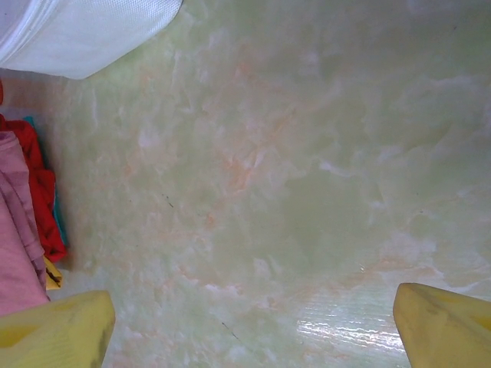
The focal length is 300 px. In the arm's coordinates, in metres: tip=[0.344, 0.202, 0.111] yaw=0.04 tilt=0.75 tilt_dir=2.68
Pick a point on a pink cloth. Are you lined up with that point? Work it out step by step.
Pink cloth: at (23, 268)
Going straight down, the gripper lands at: (360, 234)
Gap right in the picture ≈ -0.385 m
Gap up in the picture ≈ -0.087 m
Picture right, in the arm's axes = (cos(yaw), sin(yaw)) = (cos(0.04), sin(0.04)) = (0.999, 0.040)
Picture up, in the arm's axes = (-sin(yaw), cos(yaw)) = (-0.040, 0.999)
Move = gap right * picture right + gap up * picture up = -0.385 * (0.999, 0.040) + (-0.087) * (-0.040, 0.999) = (-0.381, -0.102) m
New position = tip + move = (0.344, 0.202) + (-0.381, -0.102) = (-0.037, 0.100) m
Distance to move = sqrt((-0.381)^2 + (-0.102)^2) = 0.394 m
Lined up (within 0.02 m)? 0.394 >= 0.02, so no
